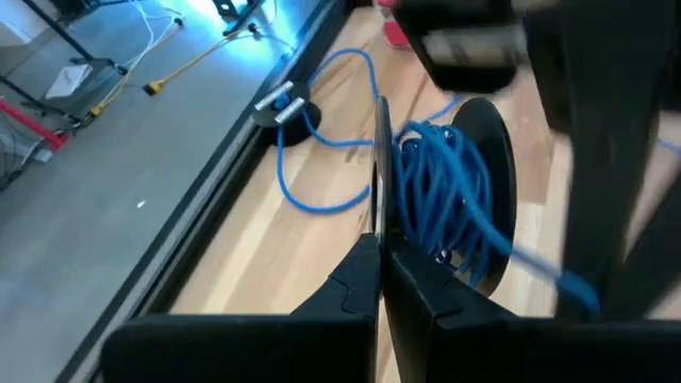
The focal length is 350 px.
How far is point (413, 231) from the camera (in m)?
0.114
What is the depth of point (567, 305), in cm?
7.4
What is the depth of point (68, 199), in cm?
205.5
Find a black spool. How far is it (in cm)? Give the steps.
Location: (296, 132)
Endpoints: (263, 129), (310, 102)
Apparent size = √((310 - 263)² + (129 - 102)²) = 54 px
Actual size ≈ 5.7 cm
Depth = focal length · actual size / apparent size = 350 · 5.7 / 54 = 36.9 cm
